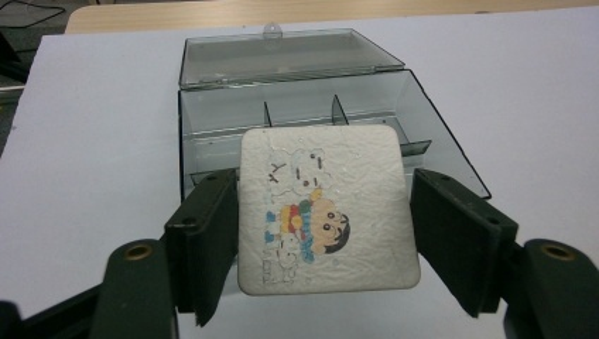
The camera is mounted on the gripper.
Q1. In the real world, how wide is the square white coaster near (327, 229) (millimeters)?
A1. 52

